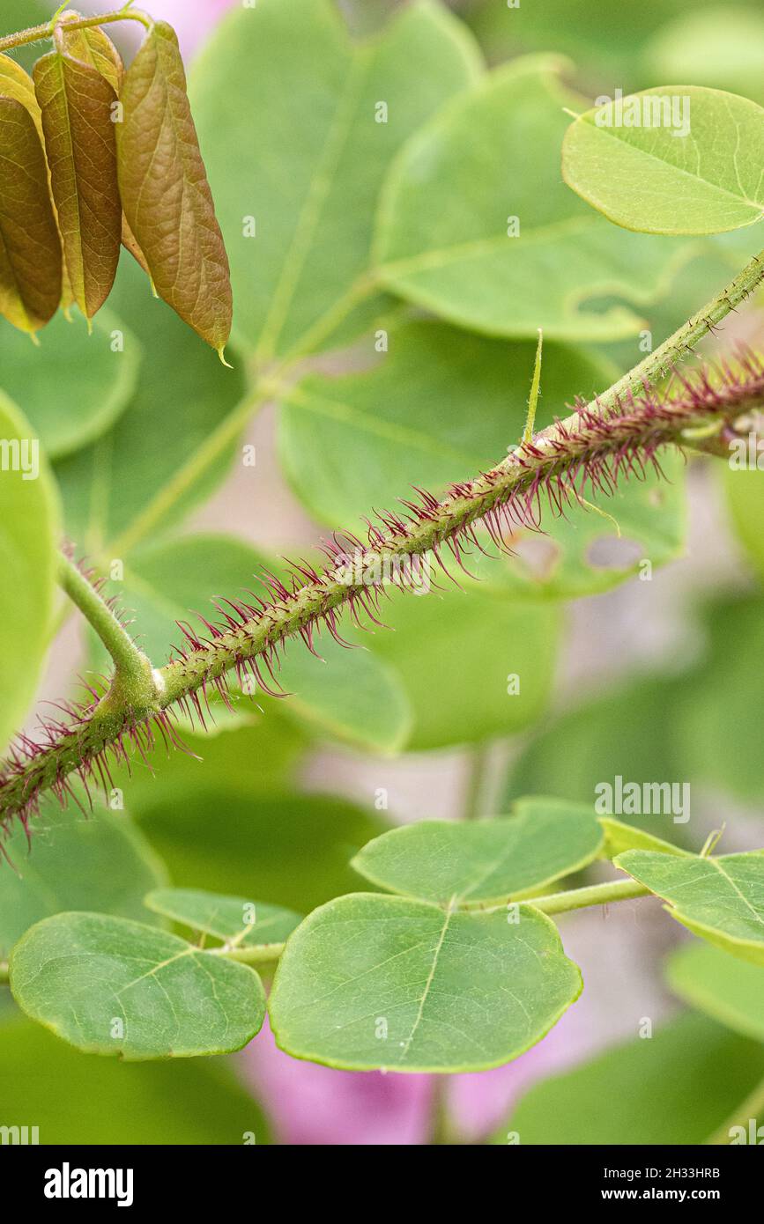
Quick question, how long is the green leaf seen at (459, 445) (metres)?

Maybe 0.047 m.

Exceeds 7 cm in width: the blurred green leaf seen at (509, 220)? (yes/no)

No

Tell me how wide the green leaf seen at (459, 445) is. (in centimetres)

Close to 2.7 cm.

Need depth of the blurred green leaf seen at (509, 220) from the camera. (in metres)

Looks like 0.201 m.

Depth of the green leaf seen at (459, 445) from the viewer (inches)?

Close to 7.8 in.

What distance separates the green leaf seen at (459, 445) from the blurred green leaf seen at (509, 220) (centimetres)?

2.6 cm

